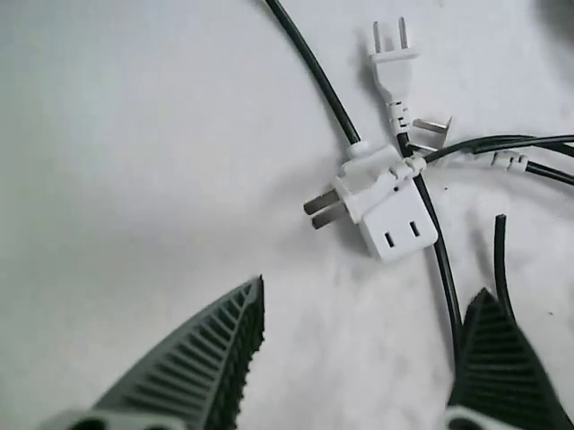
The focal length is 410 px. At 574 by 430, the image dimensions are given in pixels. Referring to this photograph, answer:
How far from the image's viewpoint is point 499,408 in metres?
0.079

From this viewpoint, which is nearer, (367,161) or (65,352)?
(367,161)

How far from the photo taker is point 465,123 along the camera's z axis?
0.536ft

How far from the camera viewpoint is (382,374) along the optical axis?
0.571 feet

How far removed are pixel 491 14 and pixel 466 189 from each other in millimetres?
69

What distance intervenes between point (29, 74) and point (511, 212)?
0.206 meters

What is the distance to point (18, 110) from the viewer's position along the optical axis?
6.83 inches

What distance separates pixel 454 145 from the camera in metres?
0.164

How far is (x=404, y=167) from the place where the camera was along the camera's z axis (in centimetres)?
16.1

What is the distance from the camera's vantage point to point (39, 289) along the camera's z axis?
18.1 cm

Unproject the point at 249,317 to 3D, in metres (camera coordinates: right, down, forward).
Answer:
(-0.008, 0.029, 0.111)

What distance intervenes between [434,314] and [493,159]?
0.221 feet

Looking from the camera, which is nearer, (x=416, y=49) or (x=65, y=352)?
(x=416, y=49)

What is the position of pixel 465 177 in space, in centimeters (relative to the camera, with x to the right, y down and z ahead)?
(7.5, -1.3, 16.5)

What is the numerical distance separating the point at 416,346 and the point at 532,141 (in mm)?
94

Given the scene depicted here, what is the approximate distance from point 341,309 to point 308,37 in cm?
11.3

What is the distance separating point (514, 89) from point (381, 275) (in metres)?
0.090

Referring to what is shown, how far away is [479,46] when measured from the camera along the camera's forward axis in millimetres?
161

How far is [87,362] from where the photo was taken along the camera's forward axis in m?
0.184

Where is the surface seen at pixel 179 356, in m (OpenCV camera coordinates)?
(-0.022, 0.033, 0.091)
